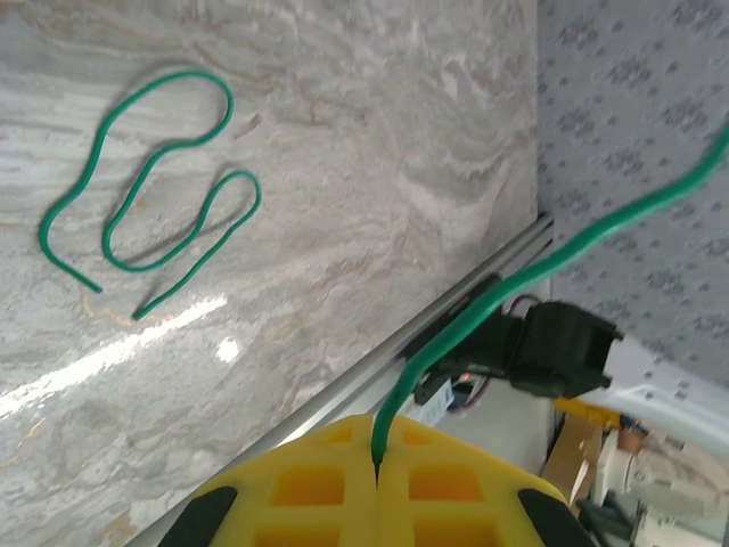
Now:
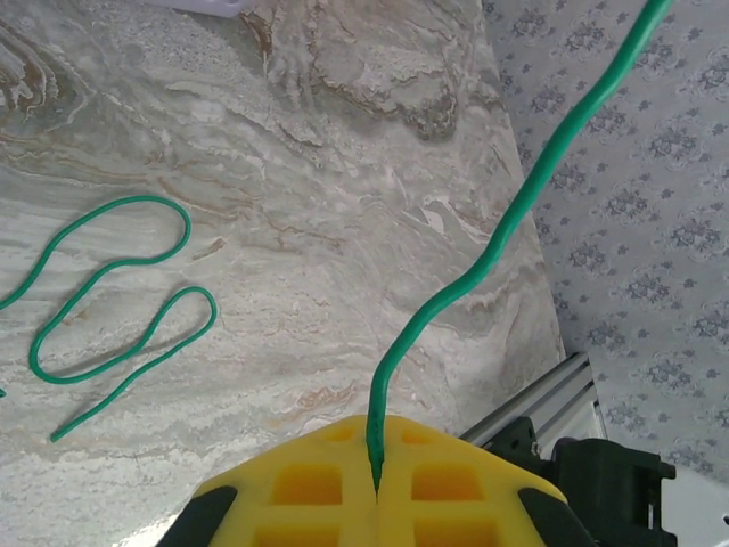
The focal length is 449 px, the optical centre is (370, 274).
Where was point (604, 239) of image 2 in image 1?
[598, 107]
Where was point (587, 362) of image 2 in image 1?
[551, 223]
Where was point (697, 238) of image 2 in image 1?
[686, 119]
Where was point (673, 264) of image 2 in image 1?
[655, 142]
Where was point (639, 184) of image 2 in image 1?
[650, 52]
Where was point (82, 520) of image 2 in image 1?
[167, 379]
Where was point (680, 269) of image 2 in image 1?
[660, 147]
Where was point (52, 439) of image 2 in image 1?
[135, 319]
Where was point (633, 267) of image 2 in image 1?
[618, 139]
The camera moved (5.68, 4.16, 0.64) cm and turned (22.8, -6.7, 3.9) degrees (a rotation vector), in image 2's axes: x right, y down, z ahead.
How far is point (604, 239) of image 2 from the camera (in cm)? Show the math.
In image 1: (598, 107)
Lens distortion: small
Without the rotation = (598, 107) rotated by (-22.8, 6.7, -3.9) degrees = (643, 272)
Parallax in x = 643 − 604 = 39 px
Pixels from centre = 643 − 370 = 273 px
Depth = (focal length × move right − pixels from centre × move ahead) / parallax = (449 × 5.68 − 273 × 0.64) / 39 = (2550.32 − 174.72) / 39 = 2375.6 / 39 = 60.9 cm
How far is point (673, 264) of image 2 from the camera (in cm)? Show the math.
In image 1: (655, 142)
Lens distortion: small
Without the rotation = (655, 142) rotated by (-22.8, 6.7, -3.9) degrees = (715, 300)
Parallax in x = 715 − 673 = 42 px
Pixels from centre = 715 − 370 = 345 px
Depth = (focal length × move right − pixels from centre × move ahead) / parallax = (449 × 5.68 − 345 × 0.64) / 42 = (2550.32 − 220.8) / 42 = 2329.52 / 42 = 55.5 cm
